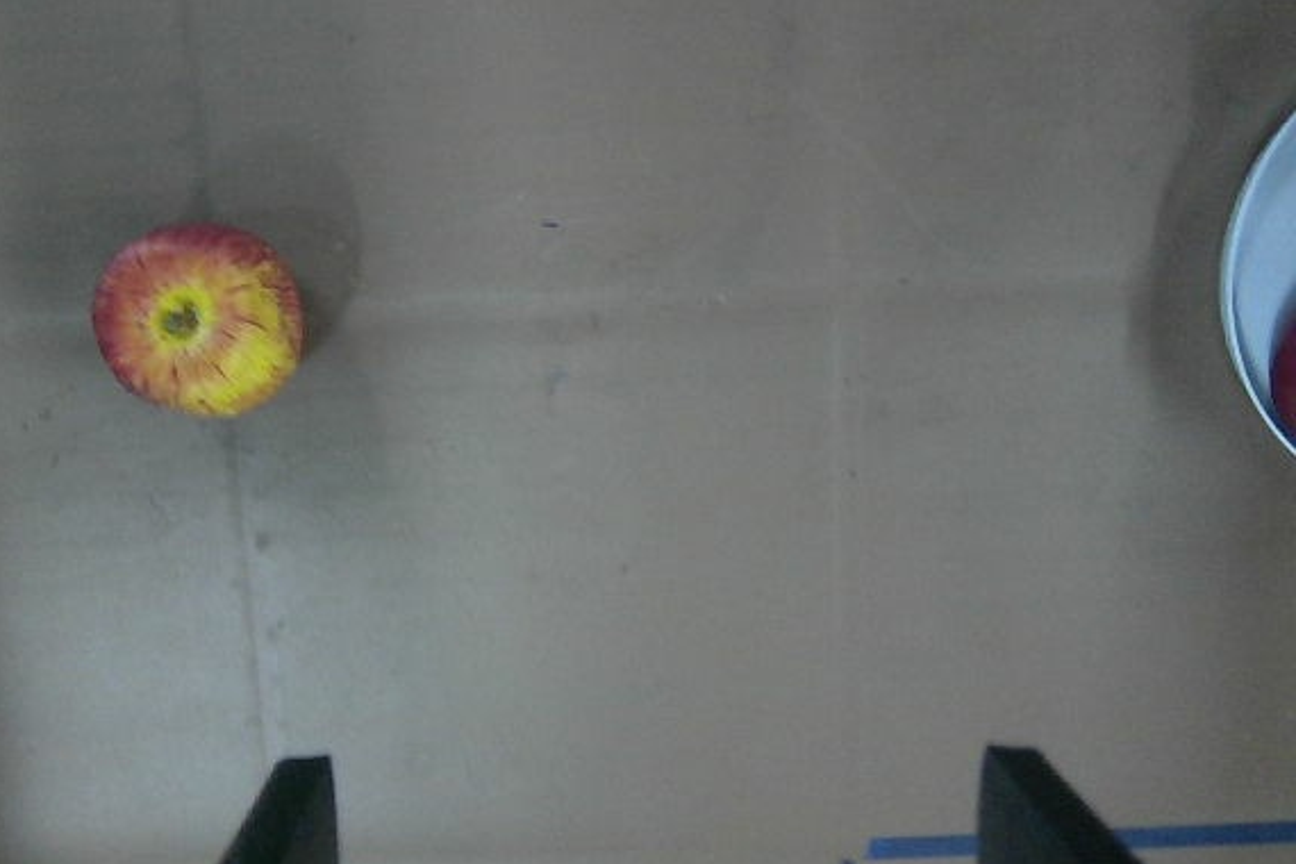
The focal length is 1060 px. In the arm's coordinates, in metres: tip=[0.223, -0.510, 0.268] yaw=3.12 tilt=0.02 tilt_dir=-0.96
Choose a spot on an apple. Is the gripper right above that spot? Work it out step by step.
Apple: at (196, 303)
Where the gripper would land: (614, 481)
Offset right in the picture: about -0.141 m
Offset up in the picture: about 0.074 m
Picture right, in the arm's axes = (cos(yaw), sin(yaw)) = (cos(3.12), sin(3.12)) = (-1.000, 0.022)
Picture up, in the arm's axes = (-sin(yaw), cos(yaw)) = (-0.022, -1.000)
Move = offset right * picture right + offset up * picture up = -0.141 * (-1.000, 0.022) + 0.074 * (-0.022, -1.000) = (0.139, -0.077) m
Goal = tip + move = (0.223, -0.510) + (0.139, -0.077) = (0.362, -0.587) m
Distance to move = sqrt(0.139^2 + (-0.077)^2) = 0.159 m
Lined up (within 0.02 m)? 0.159 >= 0.02, so no
